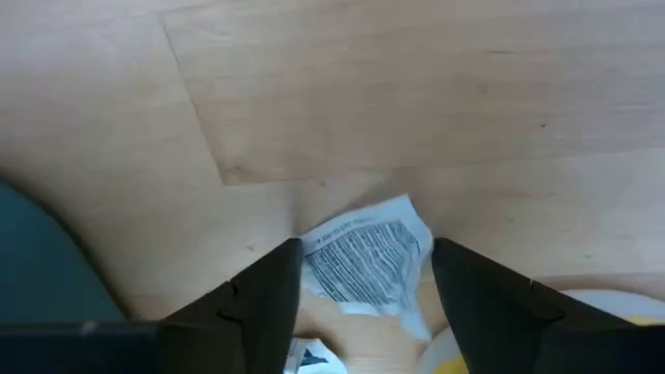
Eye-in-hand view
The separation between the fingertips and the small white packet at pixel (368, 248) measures 0.005 meters.
